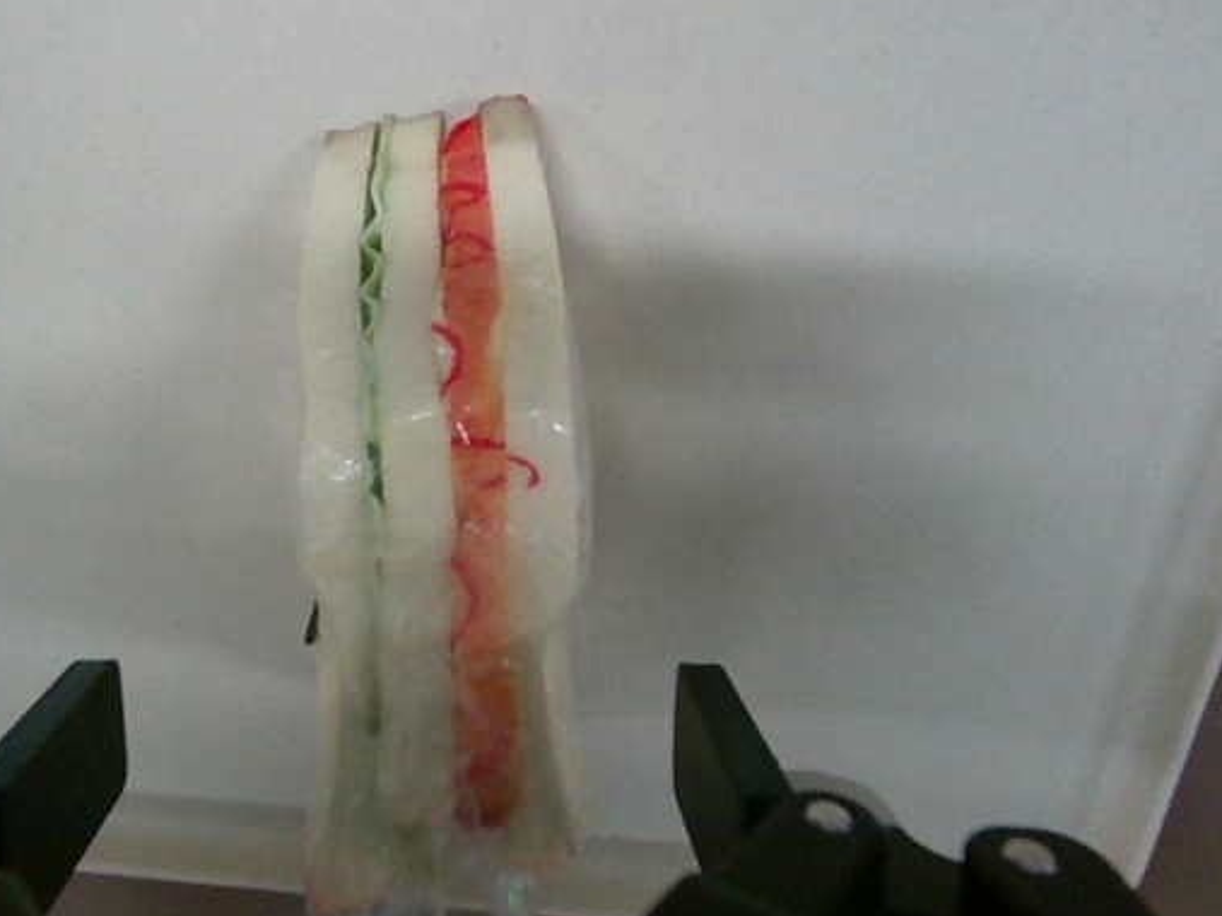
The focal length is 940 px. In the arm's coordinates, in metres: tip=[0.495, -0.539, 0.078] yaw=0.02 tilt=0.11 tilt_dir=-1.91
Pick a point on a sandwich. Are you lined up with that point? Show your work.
Sandwich: pixel (435, 509)
Where the gripper would land: (407, 676)
Offset right in the picture: about 0.006 m
Offset up in the picture: about 0.031 m
Picture right, in the arm's axes = (cos(yaw), sin(yaw)) = (cos(0.02), sin(0.02)) = (1.000, 0.020)
Picture up, in the arm's axes = (-sin(yaw), cos(yaw)) = (-0.020, 1.000)
Move = offset right * picture right + offset up * picture up = 0.006 * (1.000, 0.020) + 0.031 * (-0.020, 1.000) = (0.005, 0.031) m
New position = tip + move = (0.495, -0.539) + (0.005, 0.031) = (0.500, -0.508) m
Distance to move = sqrt(0.005^2 + 0.031^2) = 0.031 m
Lined up (within 0.02 m)? 0.031 >= 0.02, so no
